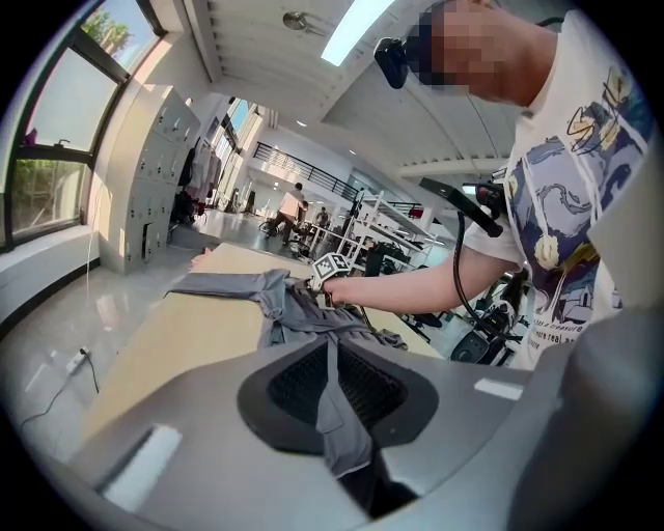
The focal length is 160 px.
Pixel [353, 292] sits 0.38 metres from the camera.
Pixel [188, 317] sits 0.29 metres from the camera.
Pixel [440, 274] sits 0.24 metres from the camera.
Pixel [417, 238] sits 3.80 metres from the camera.
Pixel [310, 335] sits 0.42 metres from the camera.
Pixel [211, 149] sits 2.11 metres from the camera.
